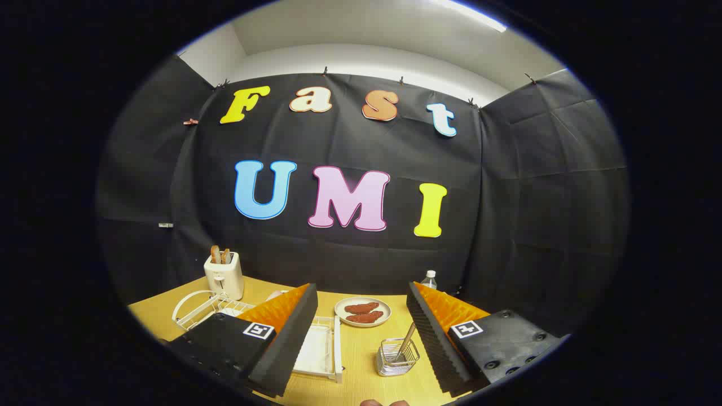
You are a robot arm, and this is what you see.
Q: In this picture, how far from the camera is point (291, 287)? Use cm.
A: approx. 70.5 centimeters
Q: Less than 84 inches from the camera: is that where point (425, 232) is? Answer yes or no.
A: yes
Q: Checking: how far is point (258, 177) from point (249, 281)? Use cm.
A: approx. 55.7 centimeters
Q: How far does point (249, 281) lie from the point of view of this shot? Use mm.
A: approx. 666 millimeters
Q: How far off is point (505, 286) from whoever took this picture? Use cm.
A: approx. 64.9 centimeters
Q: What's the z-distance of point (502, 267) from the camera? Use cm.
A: approx. 70.9 centimeters
